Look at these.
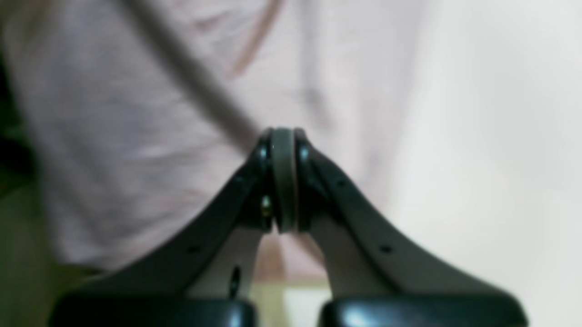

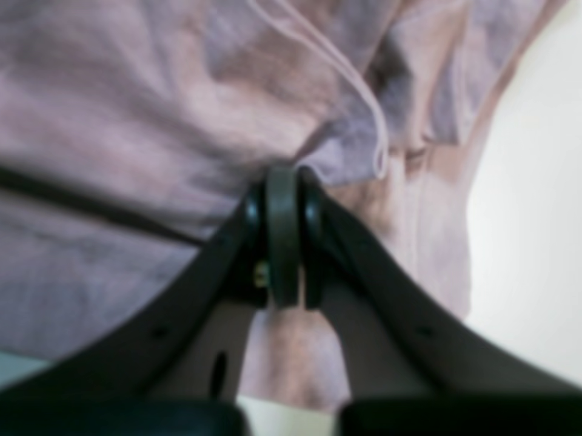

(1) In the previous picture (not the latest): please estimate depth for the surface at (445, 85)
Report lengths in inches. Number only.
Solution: 8.3
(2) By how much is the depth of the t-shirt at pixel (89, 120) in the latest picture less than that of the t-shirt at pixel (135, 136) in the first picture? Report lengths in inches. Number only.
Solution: 3.3
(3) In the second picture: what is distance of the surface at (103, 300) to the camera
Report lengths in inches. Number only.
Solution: 4.9
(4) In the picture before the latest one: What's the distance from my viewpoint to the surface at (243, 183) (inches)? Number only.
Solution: 3.3
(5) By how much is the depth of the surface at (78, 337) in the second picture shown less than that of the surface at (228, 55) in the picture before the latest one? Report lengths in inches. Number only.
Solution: 3.3
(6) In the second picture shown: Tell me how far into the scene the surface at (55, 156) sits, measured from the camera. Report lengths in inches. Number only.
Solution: 4.3
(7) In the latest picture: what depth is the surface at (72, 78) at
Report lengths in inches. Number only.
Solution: 4.2
